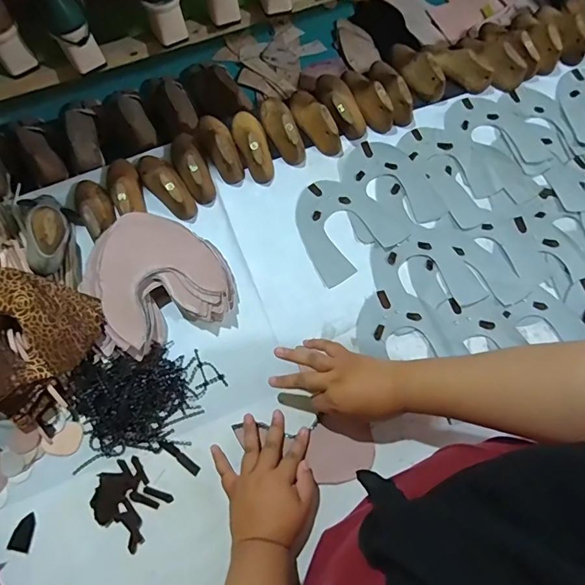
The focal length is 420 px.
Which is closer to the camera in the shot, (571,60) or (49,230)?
(49,230)

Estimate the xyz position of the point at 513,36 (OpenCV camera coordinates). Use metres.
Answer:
(0.390, -0.451, 0.748)

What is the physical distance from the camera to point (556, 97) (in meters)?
0.75

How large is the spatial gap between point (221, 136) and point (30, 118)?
526mm

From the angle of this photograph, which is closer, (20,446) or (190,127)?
(20,446)

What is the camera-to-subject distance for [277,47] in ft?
3.26

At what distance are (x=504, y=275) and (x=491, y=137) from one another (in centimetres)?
25.5

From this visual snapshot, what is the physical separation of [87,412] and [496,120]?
80.0 cm

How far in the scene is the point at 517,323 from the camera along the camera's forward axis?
0.61 m

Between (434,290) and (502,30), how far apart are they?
52.3 cm

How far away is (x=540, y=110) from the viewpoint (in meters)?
0.74

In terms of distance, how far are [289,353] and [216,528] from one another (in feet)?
0.78

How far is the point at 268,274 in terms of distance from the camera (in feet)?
2.13

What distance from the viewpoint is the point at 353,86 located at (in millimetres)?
736

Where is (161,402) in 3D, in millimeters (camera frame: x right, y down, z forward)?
(-177, 149, 575)

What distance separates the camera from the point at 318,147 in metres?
0.72

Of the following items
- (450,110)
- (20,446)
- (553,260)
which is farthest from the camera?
(450,110)

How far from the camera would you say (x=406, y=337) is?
61.1 centimetres

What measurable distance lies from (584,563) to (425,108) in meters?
0.73

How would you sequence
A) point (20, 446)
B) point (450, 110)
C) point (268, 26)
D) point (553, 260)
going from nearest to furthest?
point (20, 446), point (553, 260), point (450, 110), point (268, 26)

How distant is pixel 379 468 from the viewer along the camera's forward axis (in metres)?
0.55

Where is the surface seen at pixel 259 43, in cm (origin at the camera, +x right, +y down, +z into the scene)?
(-7.8, -57.9, 99.0)
